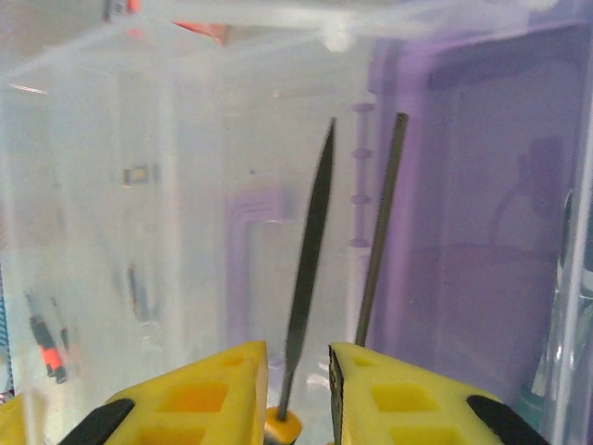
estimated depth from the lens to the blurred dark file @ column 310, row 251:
129 mm
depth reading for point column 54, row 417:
516 mm
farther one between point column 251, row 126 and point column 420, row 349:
point column 251, row 126
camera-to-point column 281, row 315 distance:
242 mm
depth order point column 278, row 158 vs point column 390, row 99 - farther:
point column 278, row 158
